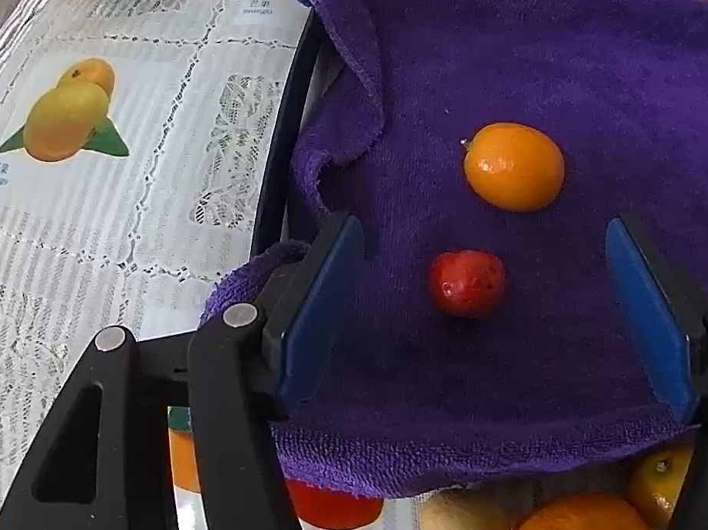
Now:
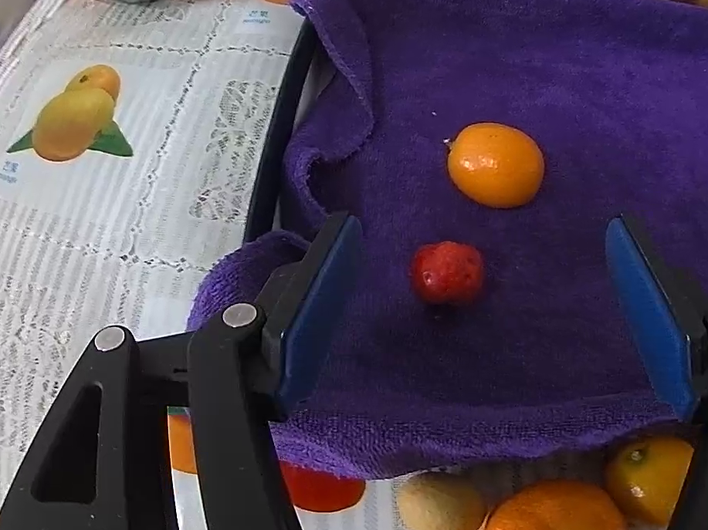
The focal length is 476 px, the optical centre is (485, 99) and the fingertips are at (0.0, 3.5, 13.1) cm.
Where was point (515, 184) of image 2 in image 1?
[535, 187]
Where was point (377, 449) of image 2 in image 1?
[402, 473]
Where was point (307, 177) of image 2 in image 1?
[317, 182]
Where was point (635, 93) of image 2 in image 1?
[651, 91]
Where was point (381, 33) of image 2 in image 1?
[390, 25]
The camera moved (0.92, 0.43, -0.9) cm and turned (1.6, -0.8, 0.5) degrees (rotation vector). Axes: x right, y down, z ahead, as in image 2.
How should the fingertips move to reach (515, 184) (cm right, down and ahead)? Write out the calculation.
Same point in image 1: (535, 187)
Lens distortion: small
With the camera's turn undone = (535, 187) rotated by (-1.6, 0.8, -0.5) degrees = (543, 200)
Shift in x = 543 - 515 = 28 px
Pixels from centre = 543 - 485 = 58 px
Depth = (focal length * move right - pixels from centre * move ahead) / shift = (476 * 0.92 - 58 * (-0.9)) / 28 = (437.92 - (-52.2)) / 28 = 490.12 / 28 = 17.5 cm
Right of the camera = (x - centre x) * depth / focal length = (515 - 485) * 17.5 / 476 = 1.1 cm
Down from the camera = (y - centre y) * depth / focal length = (184 - 99) * 17.5 / 476 = 3.1 cm
Offset = (right, down, depth) - fingertips = (1.1, 3.1, 17.5) - (0.0, 3.5, 13.1) = (1.1, -0.4, 4.4) cm
If I closed now, would that point be between the fingertips? no
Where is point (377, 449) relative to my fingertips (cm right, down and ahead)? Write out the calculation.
Same point in image 1: (402, 473)
Lens distortion: too large to triangulate
Depth by eye ≈ 9.5 cm
Right of the camera ≈ -2.7 cm
Down from the camera ≈ 8.9 cm
Offset = (right, down, depth) - fingertips = (-2.7, 8.9, 9.5) - (0.0, 3.5, 13.1) = (-2.7, 5.4, -3.6) cm
If I closed now, would that point be between the fingertips? no
